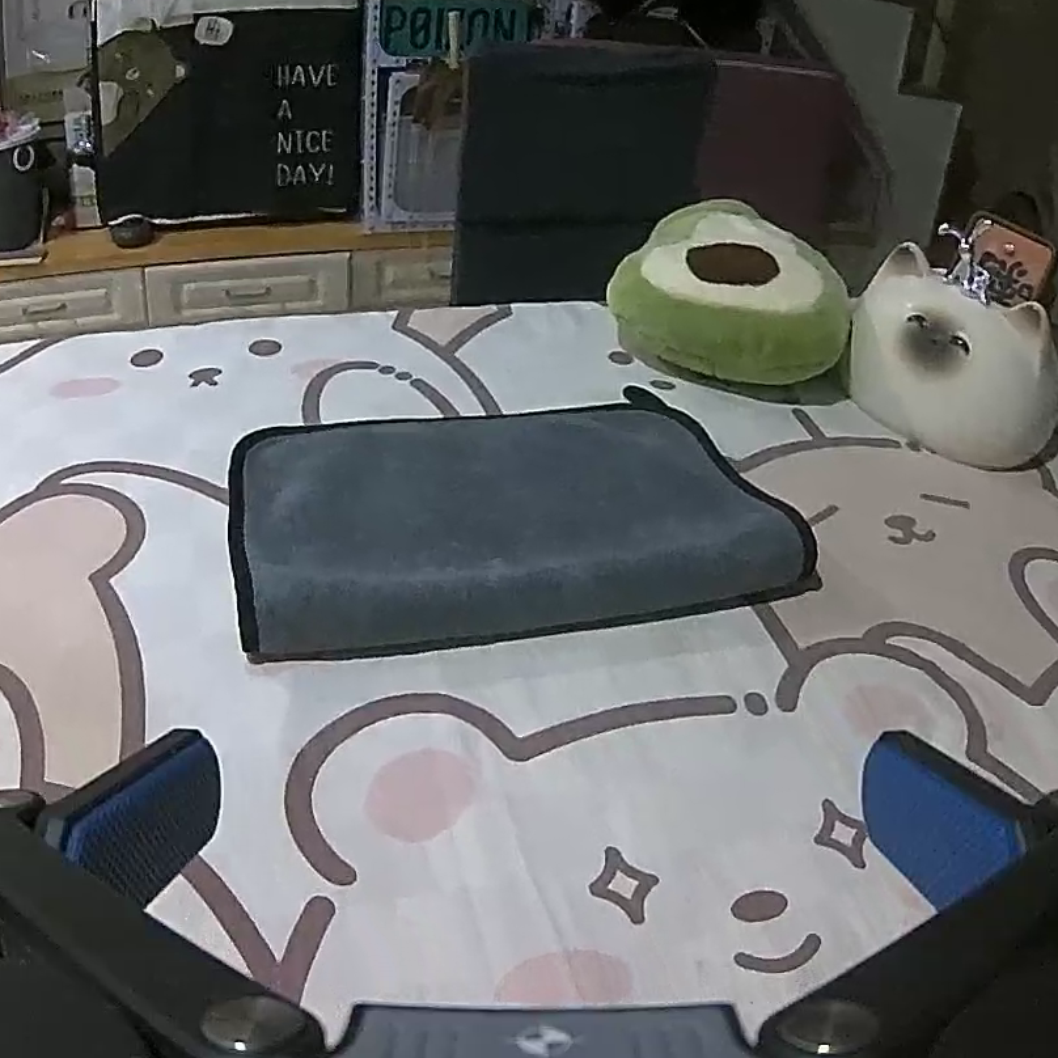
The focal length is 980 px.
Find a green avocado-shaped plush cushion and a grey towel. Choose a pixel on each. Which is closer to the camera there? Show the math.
Green avocado-shaped plush cushion: at (728, 297), depth ≈ 65.7 cm
Grey towel: at (386, 534), depth ≈ 50.8 cm
Depths: 50.8 < 65.7
Closer to the camera: grey towel
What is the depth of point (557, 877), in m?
0.371
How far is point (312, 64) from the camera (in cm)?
198.8
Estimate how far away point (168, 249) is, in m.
2.096
